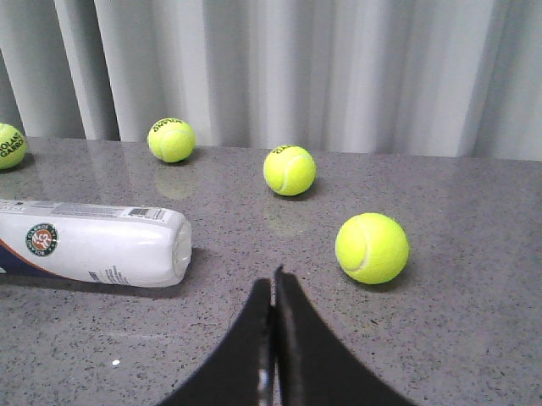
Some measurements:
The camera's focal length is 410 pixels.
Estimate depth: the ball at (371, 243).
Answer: Around 36.5 cm
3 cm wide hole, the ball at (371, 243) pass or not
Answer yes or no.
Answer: No
